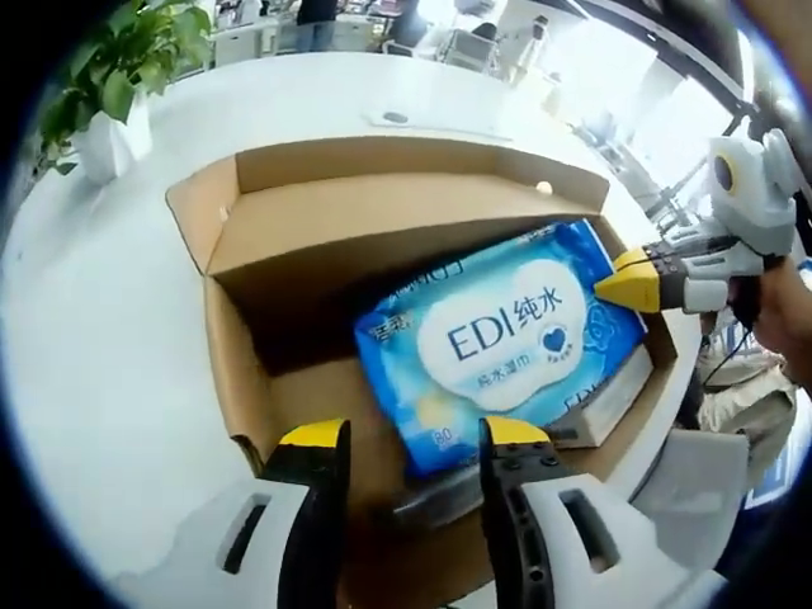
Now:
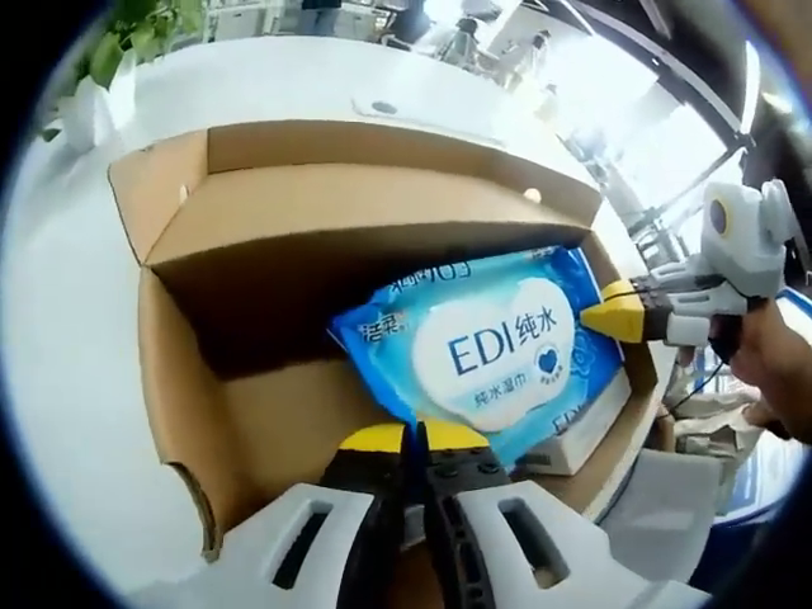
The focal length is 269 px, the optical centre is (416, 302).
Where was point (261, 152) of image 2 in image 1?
[286, 171]
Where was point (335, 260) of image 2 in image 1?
[368, 260]
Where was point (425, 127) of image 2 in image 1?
[435, 132]
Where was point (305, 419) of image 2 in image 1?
[347, 406]
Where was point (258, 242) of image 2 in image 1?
[303, 248]
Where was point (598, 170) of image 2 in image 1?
[612, 154]
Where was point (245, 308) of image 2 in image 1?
[291, 308]
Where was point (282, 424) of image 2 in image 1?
[326, 412]
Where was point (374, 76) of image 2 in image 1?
[380, 87]
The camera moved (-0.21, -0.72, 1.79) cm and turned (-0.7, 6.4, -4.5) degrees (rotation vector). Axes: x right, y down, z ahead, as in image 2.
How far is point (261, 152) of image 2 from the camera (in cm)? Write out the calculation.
In image 1: (286, 171)
Lens distortion: too large to triangulate
Estimated depth ≈ 16.4 cm
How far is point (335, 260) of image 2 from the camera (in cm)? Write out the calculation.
In image 1: (368, 260)
Lens distortion: small
Without the rotation = (368, 260) rotated by (0.7, -6.4, 4.5) degrees = (340, 251)
Shift in y = 251 − 260 = -9 px, too small to triangulate
Estimated depth ≈ 10.5 cm
